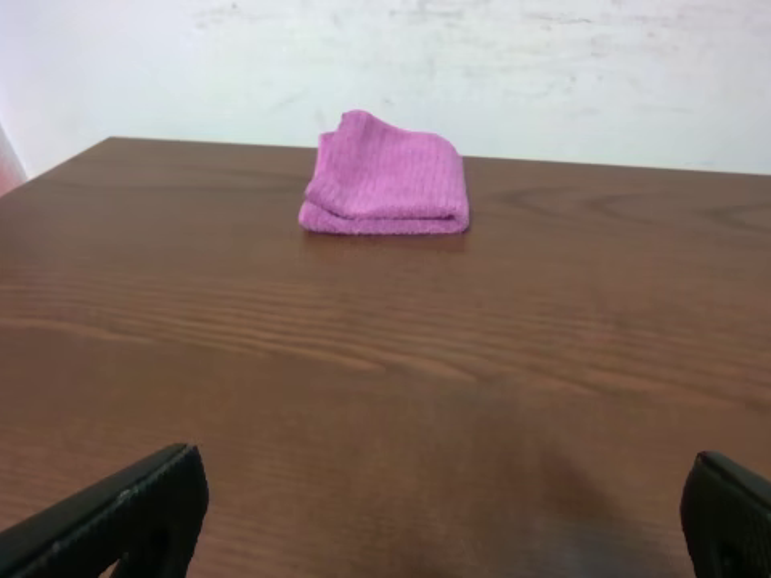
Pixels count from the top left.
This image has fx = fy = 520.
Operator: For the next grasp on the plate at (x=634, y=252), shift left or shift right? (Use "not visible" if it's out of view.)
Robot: not visible
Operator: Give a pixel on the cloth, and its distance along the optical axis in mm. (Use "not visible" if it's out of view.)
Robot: (x=386, y=182), 494 mm
